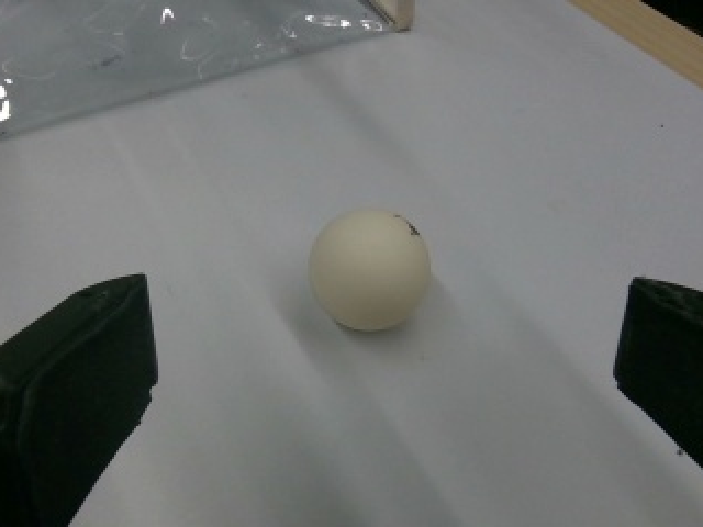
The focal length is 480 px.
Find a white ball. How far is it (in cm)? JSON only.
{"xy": [370, 258], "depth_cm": 14.1}
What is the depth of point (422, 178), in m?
0.209
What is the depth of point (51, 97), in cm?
22.0
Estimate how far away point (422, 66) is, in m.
0.256
